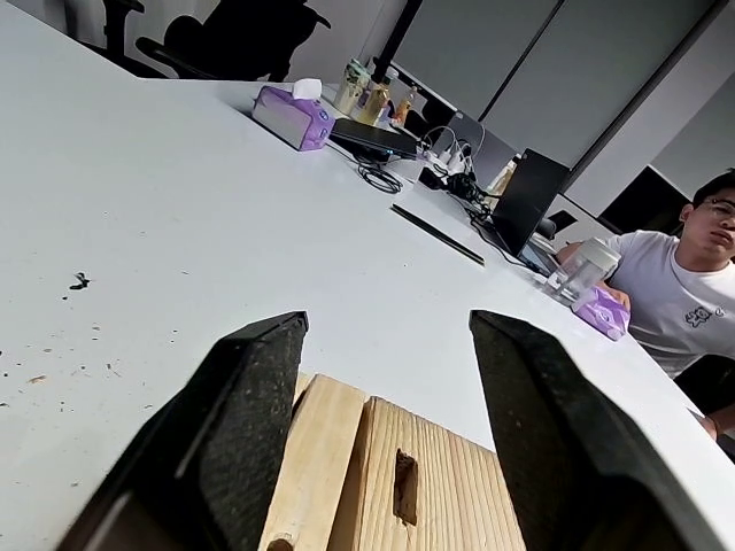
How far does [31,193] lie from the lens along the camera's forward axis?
0.209 m

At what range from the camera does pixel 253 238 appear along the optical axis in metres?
0.306

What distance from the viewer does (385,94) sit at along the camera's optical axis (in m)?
1.043

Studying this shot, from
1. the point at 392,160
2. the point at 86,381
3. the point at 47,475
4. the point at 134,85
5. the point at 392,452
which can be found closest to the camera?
the point at 47,475

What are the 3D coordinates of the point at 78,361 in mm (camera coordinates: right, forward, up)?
(-134, 156, -28)

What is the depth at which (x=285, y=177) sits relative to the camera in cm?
45.2

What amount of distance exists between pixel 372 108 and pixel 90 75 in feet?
2.680

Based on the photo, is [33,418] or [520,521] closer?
[520,521]

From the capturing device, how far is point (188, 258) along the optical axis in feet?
0.797

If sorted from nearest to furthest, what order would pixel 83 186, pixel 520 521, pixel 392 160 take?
1. pixel 520 521
2. pixel 83 186
3. pixel 392 160

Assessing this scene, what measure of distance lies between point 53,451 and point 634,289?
1.367 metres

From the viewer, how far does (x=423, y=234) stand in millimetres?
605

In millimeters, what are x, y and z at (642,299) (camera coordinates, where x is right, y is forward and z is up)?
(827, 1098, -2)

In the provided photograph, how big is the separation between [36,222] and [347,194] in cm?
39.1

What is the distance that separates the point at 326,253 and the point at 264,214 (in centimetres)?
7.2

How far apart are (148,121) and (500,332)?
0.431 metres

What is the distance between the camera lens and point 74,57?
1.213 feet

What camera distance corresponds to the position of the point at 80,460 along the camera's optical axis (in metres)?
0.130

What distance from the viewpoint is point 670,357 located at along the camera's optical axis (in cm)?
108.3

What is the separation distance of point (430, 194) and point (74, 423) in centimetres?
87.0

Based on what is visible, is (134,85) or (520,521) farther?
(134,85)

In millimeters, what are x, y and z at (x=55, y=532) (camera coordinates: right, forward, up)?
(-106, 112, -77)

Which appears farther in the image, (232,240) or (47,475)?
(232,240)
